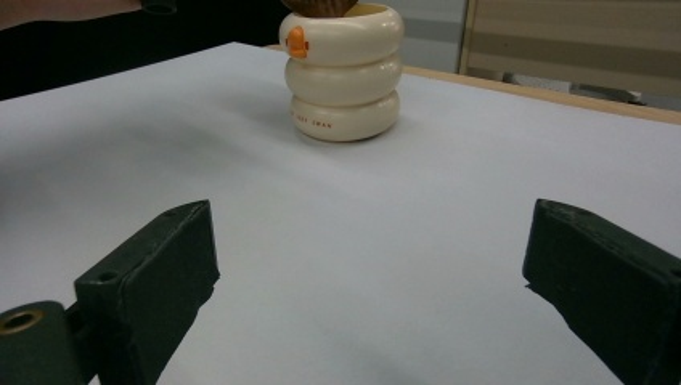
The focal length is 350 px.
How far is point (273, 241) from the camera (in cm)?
21.0
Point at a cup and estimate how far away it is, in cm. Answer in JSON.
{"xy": [344, 64], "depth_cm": 26.6}
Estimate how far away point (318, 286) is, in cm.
18.1
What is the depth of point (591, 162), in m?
0.264
